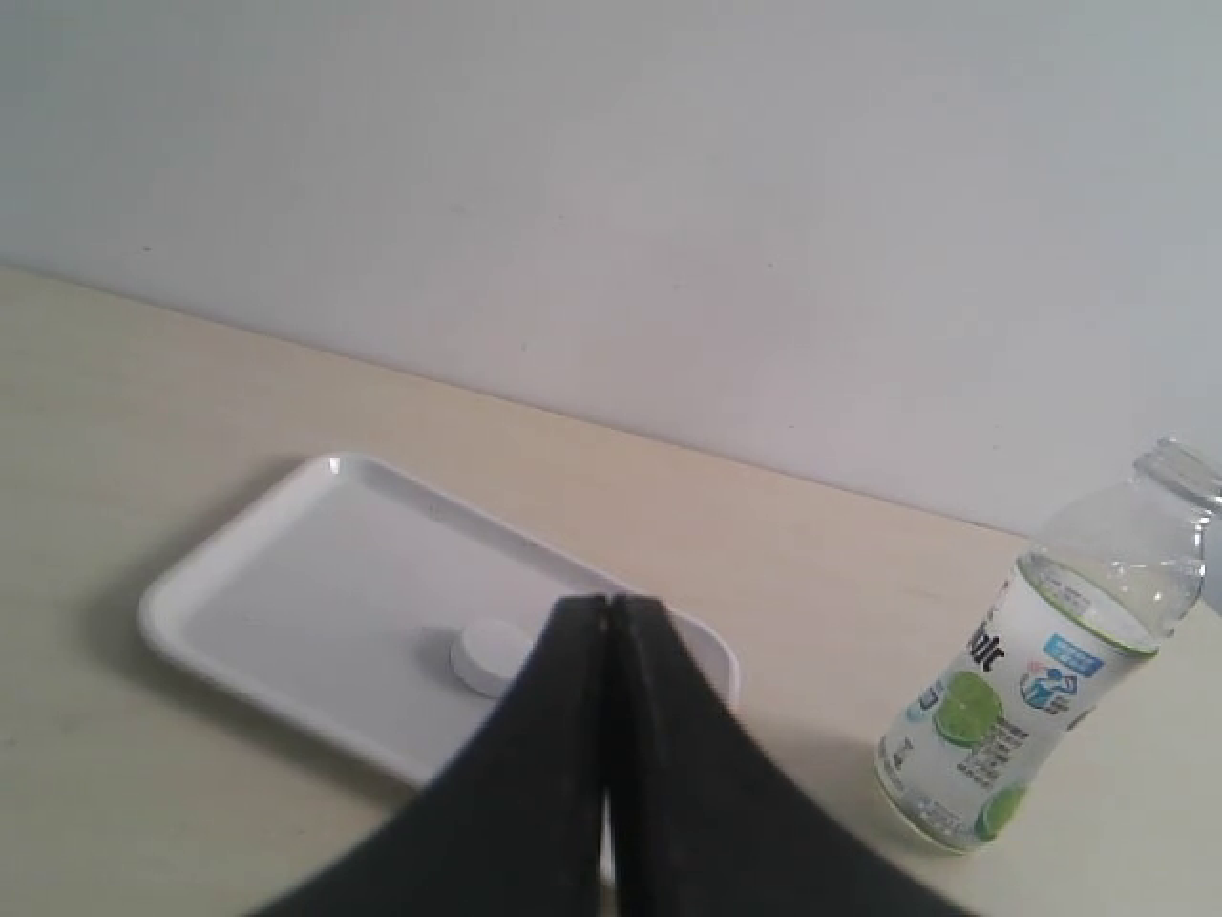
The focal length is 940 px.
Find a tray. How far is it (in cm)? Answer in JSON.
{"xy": [251, 581], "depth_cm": 42.6}
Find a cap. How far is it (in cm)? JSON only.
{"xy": [487, 654], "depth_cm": 43.1}
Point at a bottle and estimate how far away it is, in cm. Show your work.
Pixel: (1043, 681)
Edges: (901, 817), (1208, 467)
Apparent span = sqrt((1208 - 901)^2 + (817 - 467)^2) = 466 px
Real span ≈ 22.0 cm
Depth = focal length * real span / apparent span = 940 * 22.0 / 466 = 44.4 cm
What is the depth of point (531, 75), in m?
0.584
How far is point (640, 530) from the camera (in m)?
0.616
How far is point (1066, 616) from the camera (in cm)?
40.6
